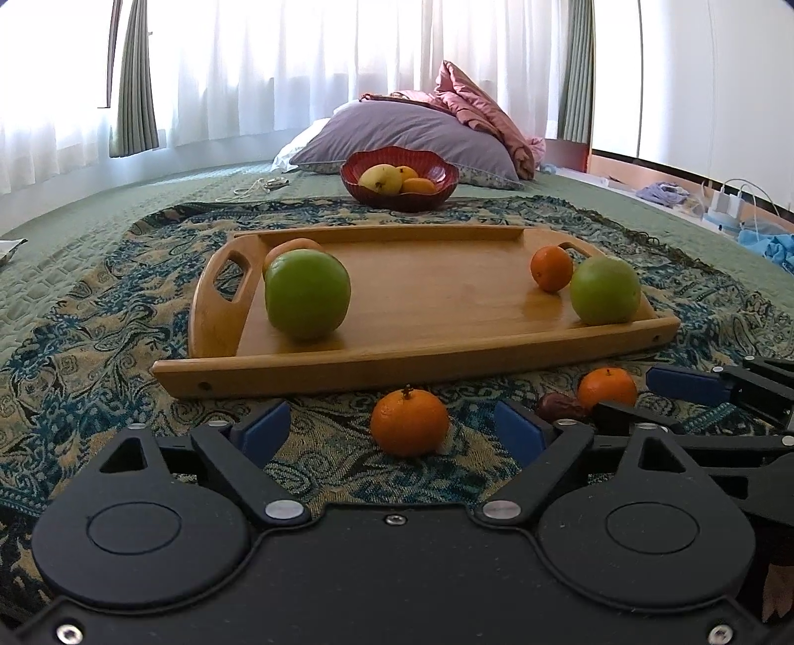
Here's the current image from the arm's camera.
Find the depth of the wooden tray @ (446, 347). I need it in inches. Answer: About 7.9 in.
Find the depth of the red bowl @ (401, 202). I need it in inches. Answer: About 23.0 in.
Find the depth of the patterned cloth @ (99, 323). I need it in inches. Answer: About 10.0 in.
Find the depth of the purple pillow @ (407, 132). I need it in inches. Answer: About 38.3 in.
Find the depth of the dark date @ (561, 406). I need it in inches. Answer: About 6.6 in.
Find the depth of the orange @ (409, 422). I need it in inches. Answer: About 6.1 in.
